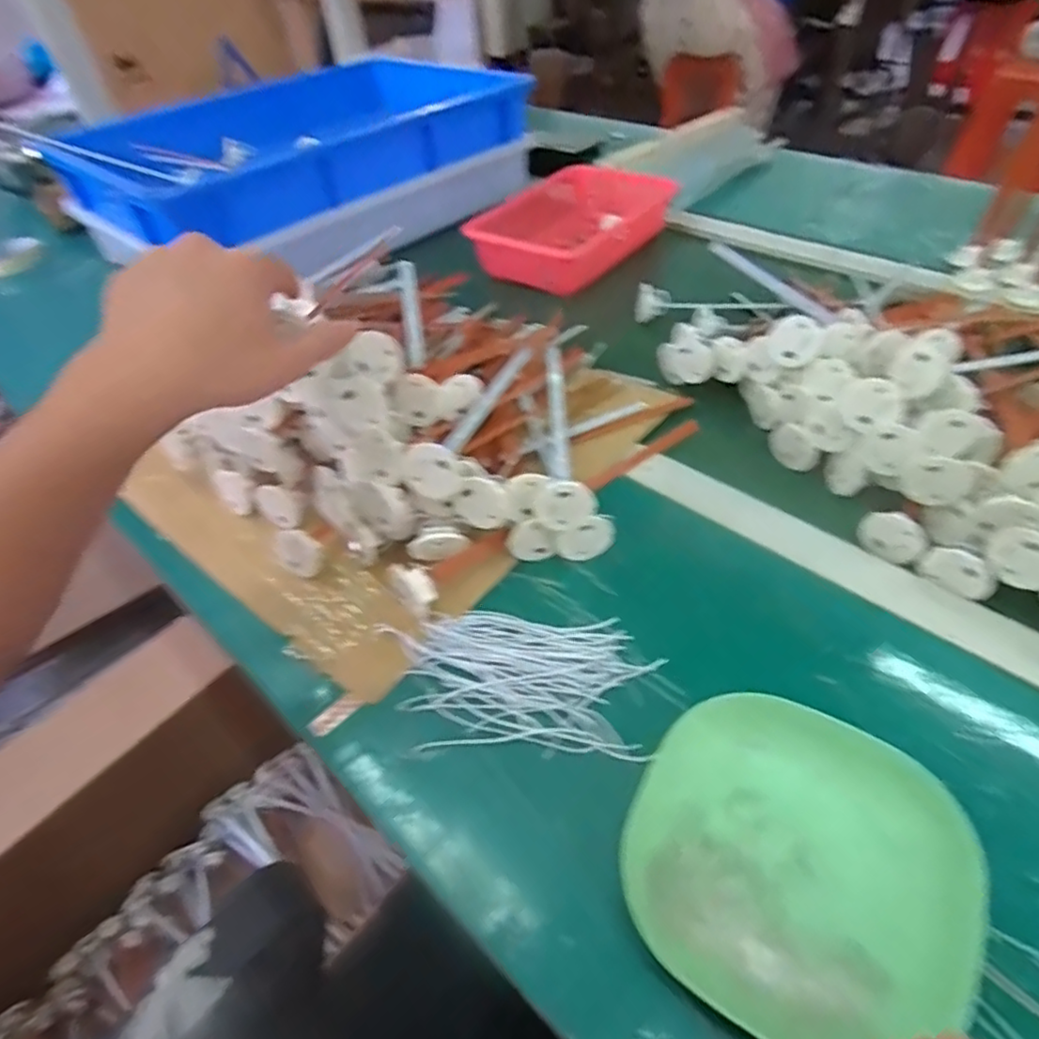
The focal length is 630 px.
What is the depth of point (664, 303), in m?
0.667
